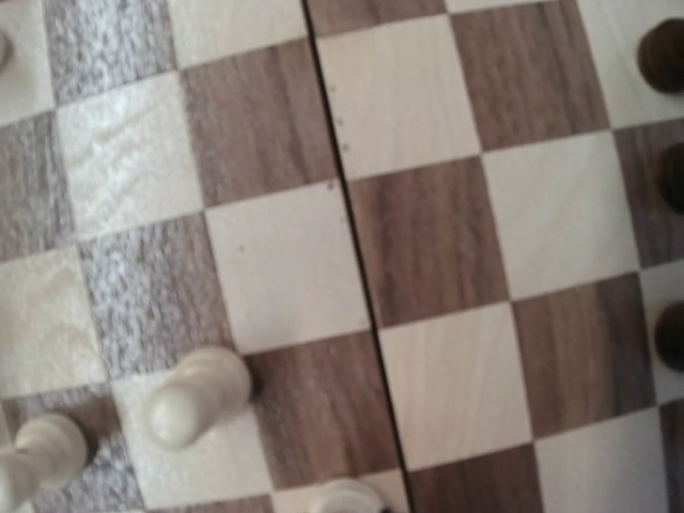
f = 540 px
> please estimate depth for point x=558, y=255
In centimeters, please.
Approximately 10.8 cm.
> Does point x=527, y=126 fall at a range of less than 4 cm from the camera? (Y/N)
N
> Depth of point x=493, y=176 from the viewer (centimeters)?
Roughly 10.8 cm.
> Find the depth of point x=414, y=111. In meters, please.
Looks like 0.108 m.
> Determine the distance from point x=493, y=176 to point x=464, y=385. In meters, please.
It's about 0.043 m.
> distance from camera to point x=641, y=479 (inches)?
Estimated at 4.3 in.
